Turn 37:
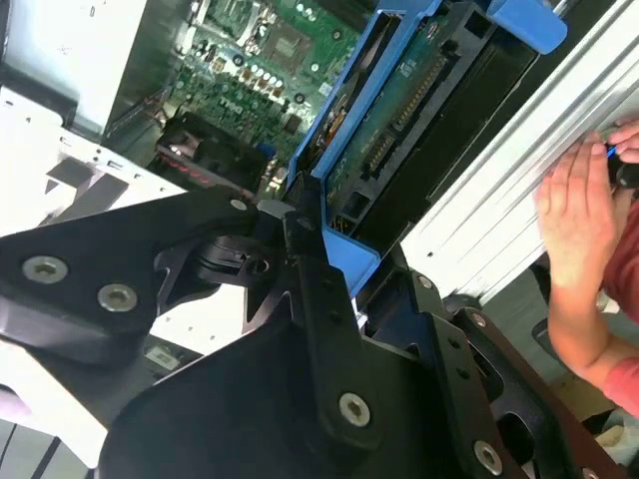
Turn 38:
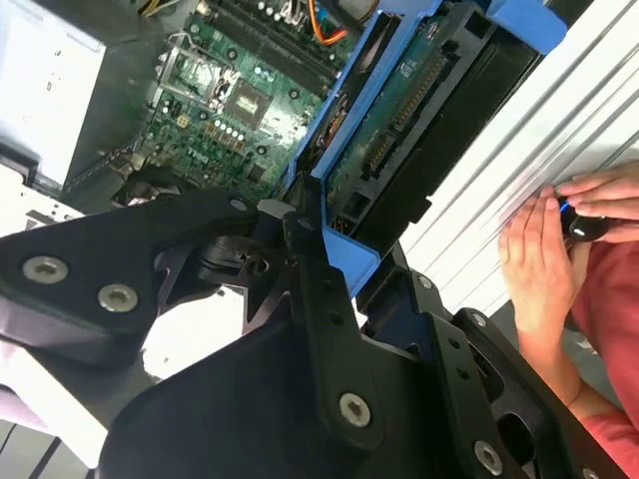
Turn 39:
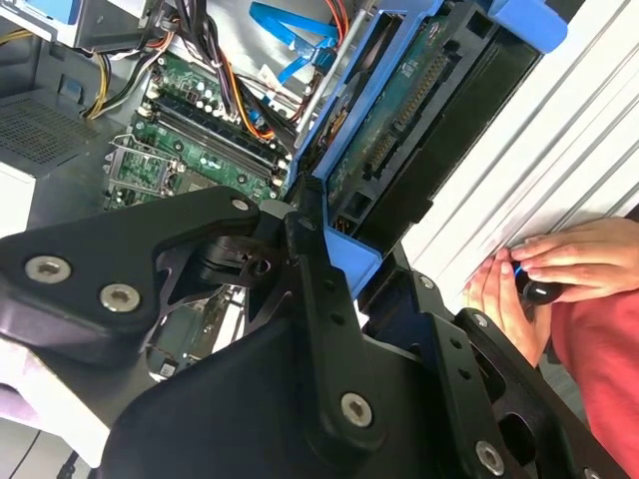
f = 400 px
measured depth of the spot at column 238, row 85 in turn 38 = 42.6 cm
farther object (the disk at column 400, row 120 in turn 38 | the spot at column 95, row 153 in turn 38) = the spot at column 95, row 153 in turn 38
